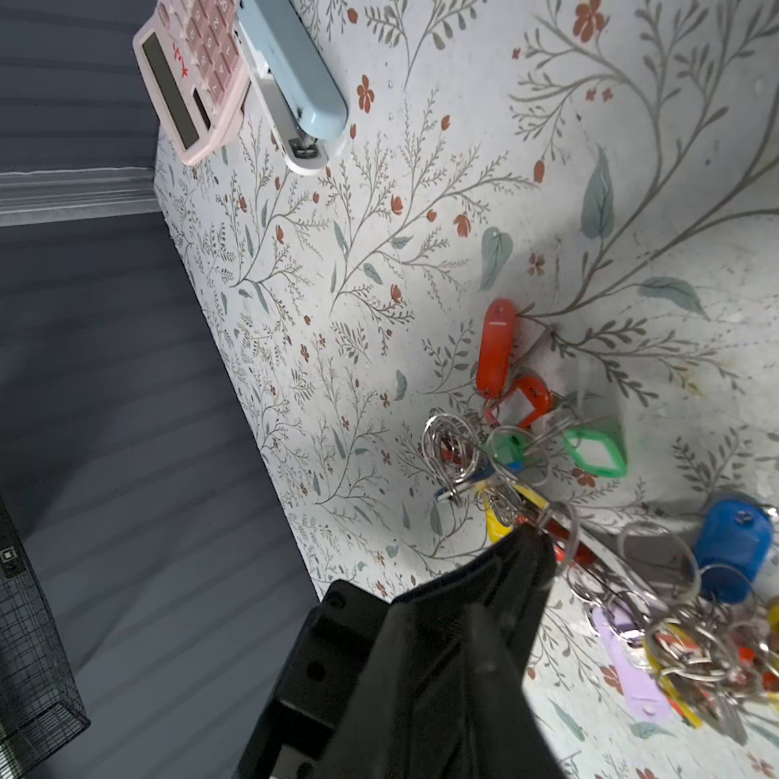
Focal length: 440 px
Operator: Find the gripper displacement, left-right and up-down in the camera view, that aligns it with the pale blue stapler. Measure in centimeters. Tell me briefly.
Robot: Correction is 8.1 centimetres to the left and 11.4 centimetres up.
Operator: How far are the tips of the gripper jaws from the blue tag at pixel [736, 537]? Measure in centimeters. Tell me briefly.
Robot: It's 14.2 centimetres.
Operator: Is the pink calculator at a distance of less than 60 centimetres from the tips of the gripper fingers? (yes/no)
Robot: Yes.
Operator: Where along the depth axis is the pale blue stapler, counting from the camera? Measure in centimeters. Tell me briefly.
Robot: 25.9 centimetres or so.
